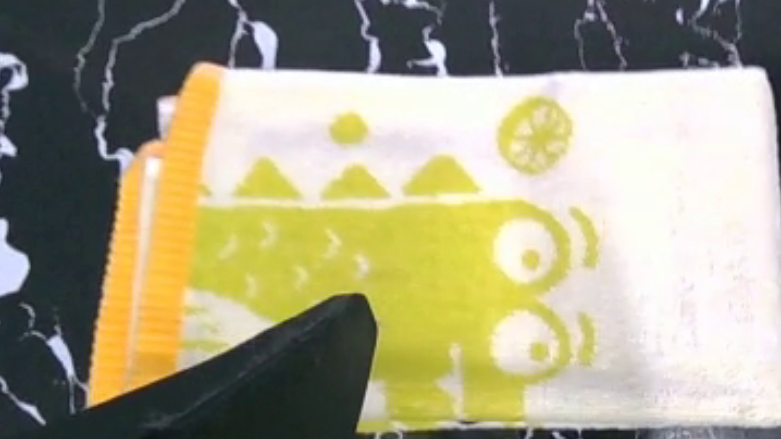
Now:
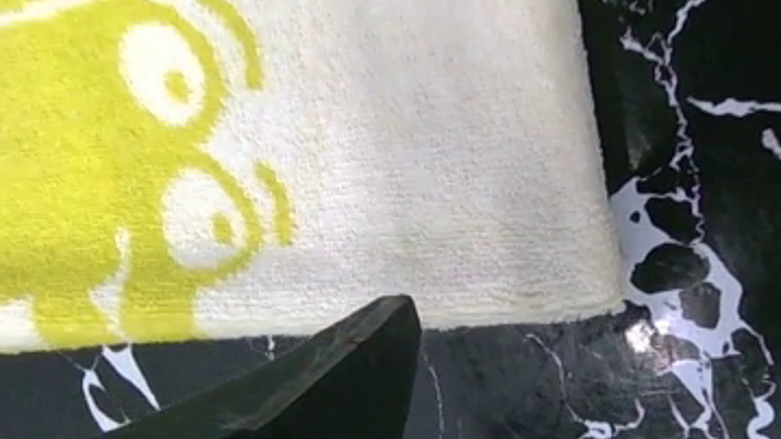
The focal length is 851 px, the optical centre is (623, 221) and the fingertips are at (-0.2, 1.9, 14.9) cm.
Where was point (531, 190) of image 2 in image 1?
[755, 346]
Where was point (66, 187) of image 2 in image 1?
[417, 311]
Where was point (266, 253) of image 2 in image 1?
[570, 369]
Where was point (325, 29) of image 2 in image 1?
[643, 242]
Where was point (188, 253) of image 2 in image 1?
[508, 364]
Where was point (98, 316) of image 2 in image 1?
[445, 396]
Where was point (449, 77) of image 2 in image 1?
[716, 278]
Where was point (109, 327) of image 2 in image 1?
[453, 404]
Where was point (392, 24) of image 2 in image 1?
[688, 246]
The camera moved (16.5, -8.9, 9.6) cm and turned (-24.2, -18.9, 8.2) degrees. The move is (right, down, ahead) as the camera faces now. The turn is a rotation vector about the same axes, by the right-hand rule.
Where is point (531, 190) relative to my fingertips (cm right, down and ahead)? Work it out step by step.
Match in image 1: (755, 346)
Lens distortion: small
With the camera's turn undone = (755, 346) rotated by (24.2, 18.9, -8.2) degrees = (1076, -77)
Parallax in x = 1076 - 531 = 545 px
Pixels from centre = 1076 - 623 = 453 px
Depth = (focal length * move right - pixels from centre * move ahead) / parallax = (851 * 16.5 - 453 * 9.6) / 545 = (14041.5 - 4348.8) / 545 = 9692.7 / 545 = 17.8 cm
Right of the camera = (x - centre x) * depth / focal length = (531 - 623) * 17.8 / 851 = -1.9 cm
Down from the camera = (y - centre y) * depth / focal length = (190 - 221) * 17.8 / 851 = -0.6 cm
Offset = (right, down, depth) - fingertips = (-1.9, -0.6, 17.8) - (-0.2, 1.9, 14.9) = (-1.7, -2.5, 2.9) cm
Between the fingers? no
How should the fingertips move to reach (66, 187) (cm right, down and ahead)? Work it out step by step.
Match in image 1: (417, 311)
Lens distortion: small
With the camera's turn undone = (417, 311) rotated by (24.2, 18.9, -8.2) degrees = (691, -49)
Parallax in x = 691 - 66 = 625 px
Pixels from centre = 691 - 623 = 68 px
Depth = (focal length * move right - pixels from centre * move ahead) / parallax = (851 * 16.5 - 68 * 9.6) / 625 = (14041.5 - 652.8) / 625 = 13388.7 / 625 = 21.4 cm
Right of the camera ≈ -14.2 cm
Down from the camera ≈ -0.8 cm
Offset = (right, down, depth) - fingertips = (-14.2, -0.8, 21.4) - (-0.2, 1.9, 14.9) = (-14.0, -2.7, 6.5) cm
Between the fingers? no
